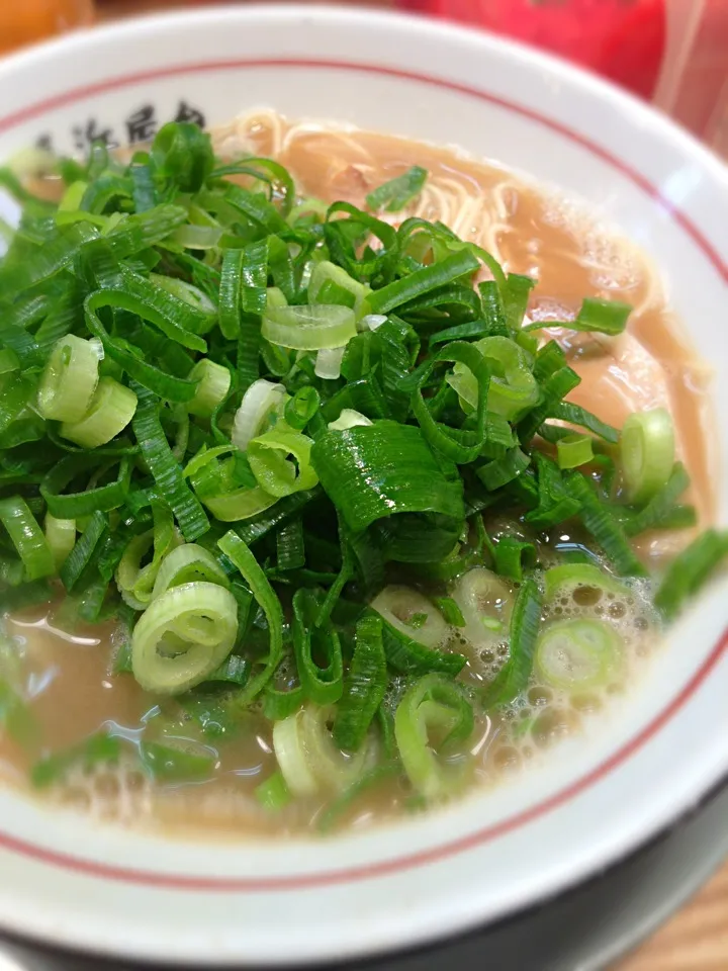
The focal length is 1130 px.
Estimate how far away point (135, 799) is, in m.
0.178
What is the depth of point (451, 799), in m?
0.174
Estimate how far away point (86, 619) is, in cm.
19.3
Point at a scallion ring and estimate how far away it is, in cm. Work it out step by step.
Position in the image: (183, 637)
Edges: (141, 685), (225, 590)
Span in the image = √((225 − 141)² + (685 − 590)²) = 127 px
True span ≈ 2.0 cm
Distance from the camera = focal length × true span ÷ span in the image = 1130 × 2.0 ÷ 127 = 17.8 cm
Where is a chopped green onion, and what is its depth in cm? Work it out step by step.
Position in the image: (264, 603)
Edges: (232, 530), (268, 680)
Span in the image = √((268 − 232)² + (680 − 530)²) = 154 px
True span ≈ 2.5 cm
Distance from the camera = focal length × true span ÷ span in the image = 1130 × 2.5 ÷ 154 = 18.3 cm
